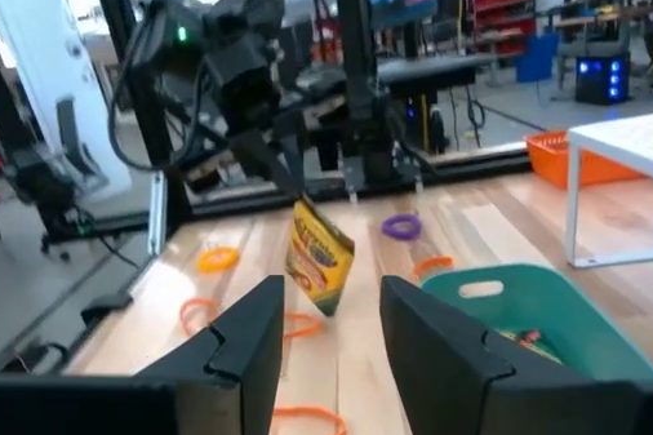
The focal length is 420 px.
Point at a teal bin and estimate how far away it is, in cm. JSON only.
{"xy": [538, 302], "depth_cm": 31.7}
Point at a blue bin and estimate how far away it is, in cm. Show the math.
Position in the image: (534, 62)
Opposite edges: (536, 36), (536, 80)
Apparent span = 80 − 36 = 44 px
Physical span ≈ 46.3 cm
Depth = focal length × physical span / apparent span = 420 × 46.3 / 44 = 442.0 cm
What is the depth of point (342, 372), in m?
0.342
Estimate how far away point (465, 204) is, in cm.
60.1
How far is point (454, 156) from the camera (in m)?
0.755
